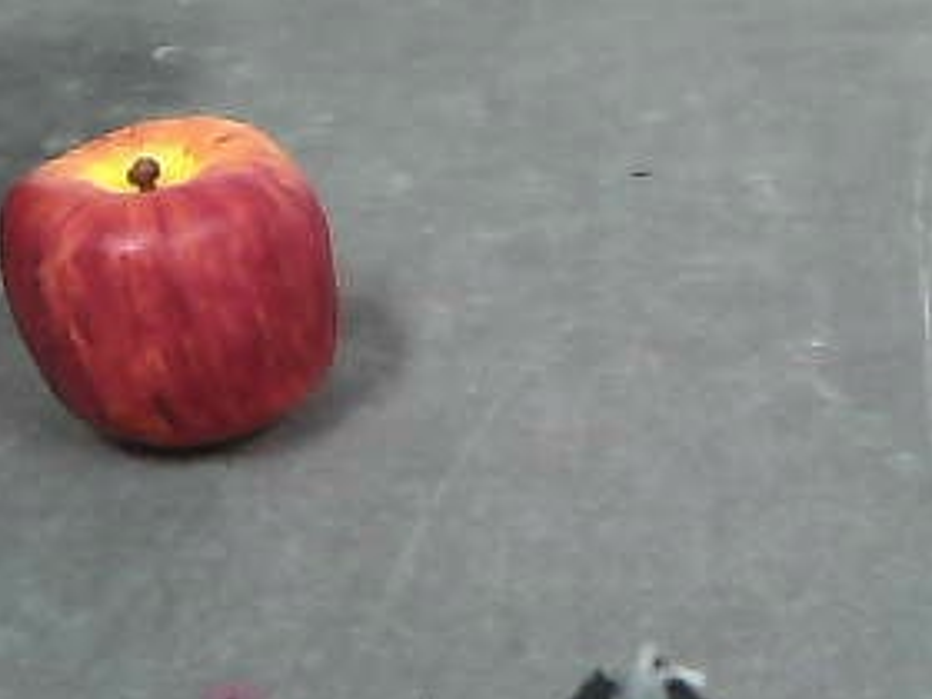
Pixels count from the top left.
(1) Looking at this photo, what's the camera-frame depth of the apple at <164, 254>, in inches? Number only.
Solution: 12
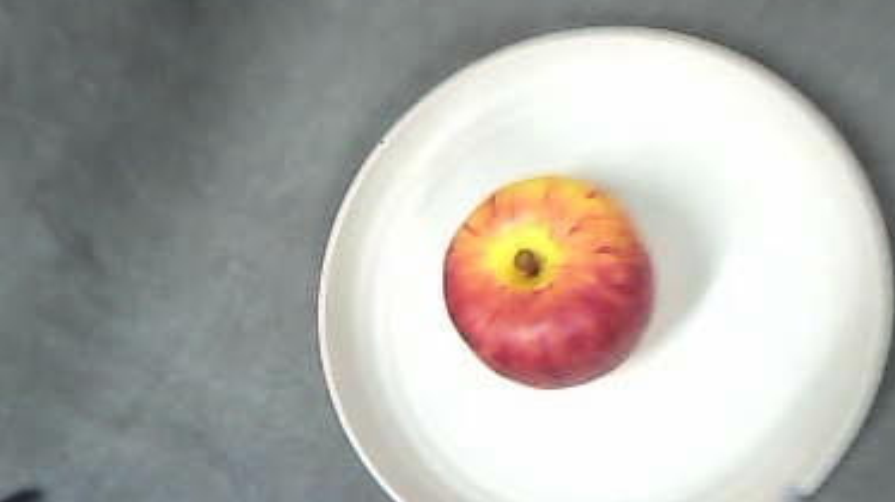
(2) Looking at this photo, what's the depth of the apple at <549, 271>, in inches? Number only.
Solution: 14
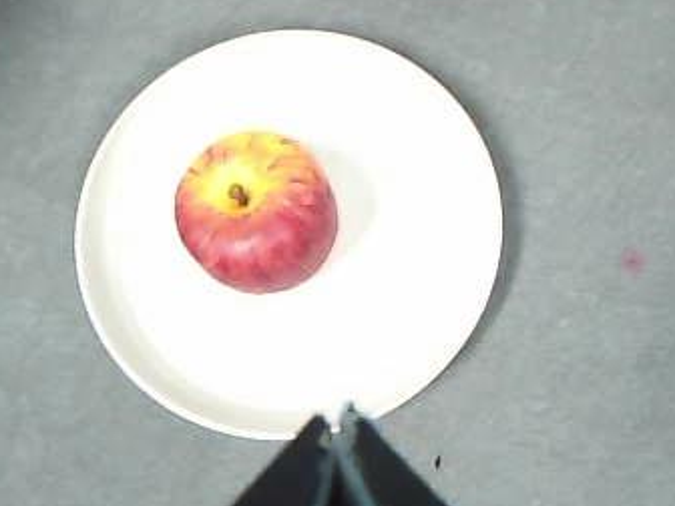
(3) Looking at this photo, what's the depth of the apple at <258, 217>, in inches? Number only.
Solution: 15
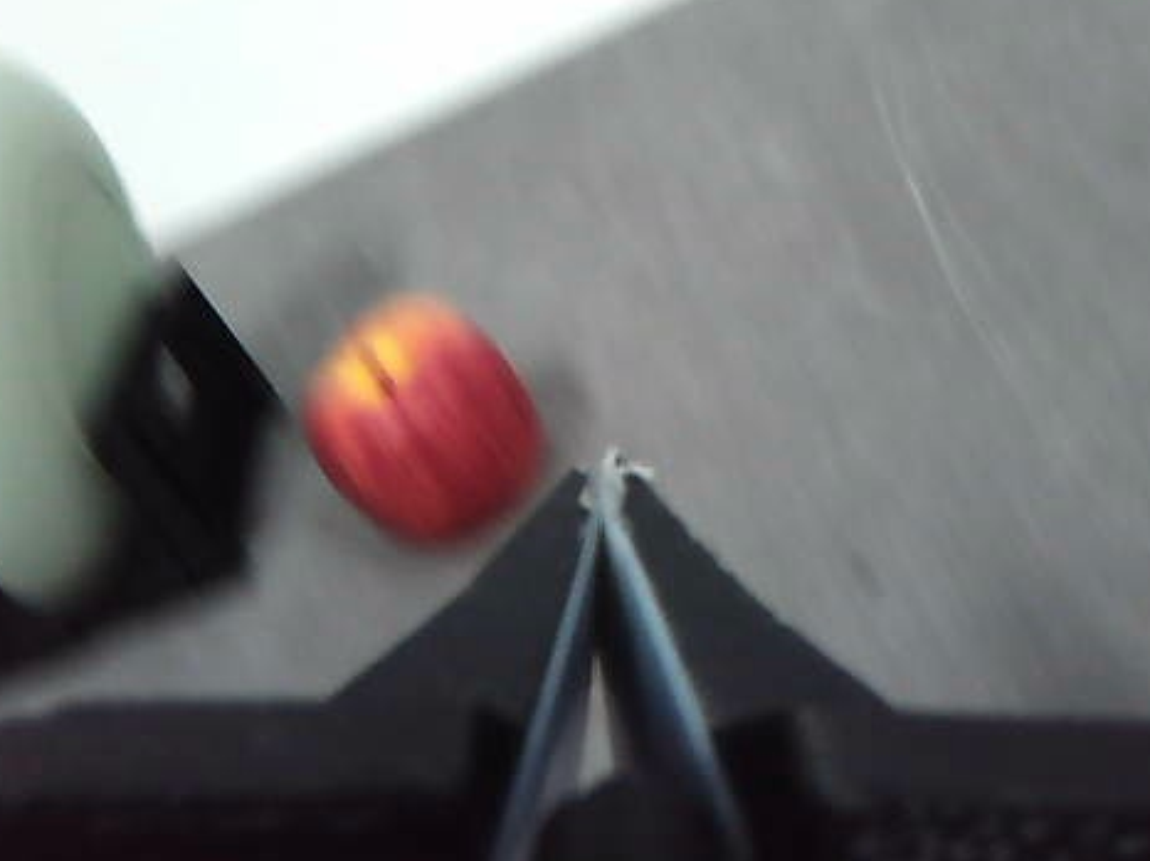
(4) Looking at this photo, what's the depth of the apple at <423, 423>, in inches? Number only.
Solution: 14
